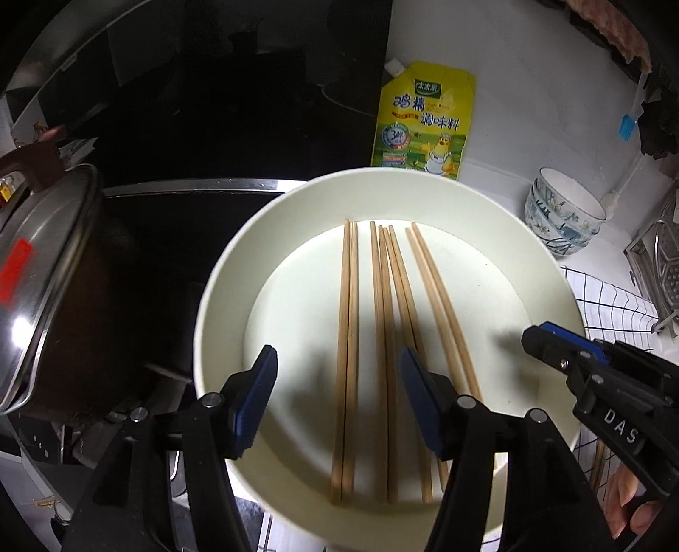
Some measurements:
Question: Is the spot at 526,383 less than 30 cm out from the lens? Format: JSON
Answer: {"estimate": true}

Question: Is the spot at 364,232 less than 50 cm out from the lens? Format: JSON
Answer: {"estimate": true}

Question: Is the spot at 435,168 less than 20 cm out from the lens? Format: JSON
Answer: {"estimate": false}

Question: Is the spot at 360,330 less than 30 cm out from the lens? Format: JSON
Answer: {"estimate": true}

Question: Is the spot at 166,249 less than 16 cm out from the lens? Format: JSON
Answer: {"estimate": false}

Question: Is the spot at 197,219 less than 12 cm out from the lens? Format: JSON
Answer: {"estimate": false}

